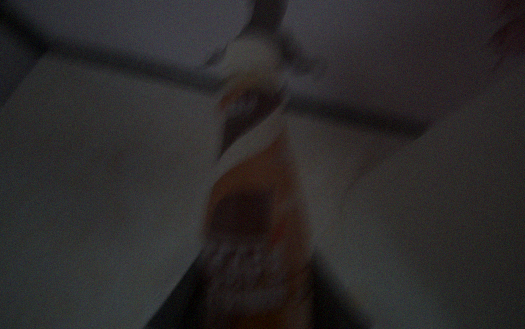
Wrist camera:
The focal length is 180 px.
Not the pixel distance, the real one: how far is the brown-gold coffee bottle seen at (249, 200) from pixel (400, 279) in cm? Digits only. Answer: 17.3
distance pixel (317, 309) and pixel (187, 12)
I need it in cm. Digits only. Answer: 40.2
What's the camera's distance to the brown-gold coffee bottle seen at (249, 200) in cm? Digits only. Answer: 7.1
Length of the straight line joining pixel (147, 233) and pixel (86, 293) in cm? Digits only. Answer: 11.6
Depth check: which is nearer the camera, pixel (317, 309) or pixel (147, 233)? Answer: pixel (317, 309)
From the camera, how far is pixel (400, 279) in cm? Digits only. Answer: 15.6
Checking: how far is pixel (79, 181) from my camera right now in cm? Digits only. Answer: 34.7
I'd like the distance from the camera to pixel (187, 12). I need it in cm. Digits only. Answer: 31.6
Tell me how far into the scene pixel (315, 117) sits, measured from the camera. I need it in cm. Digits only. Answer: 37.0
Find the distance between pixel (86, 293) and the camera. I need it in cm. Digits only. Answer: 28.9
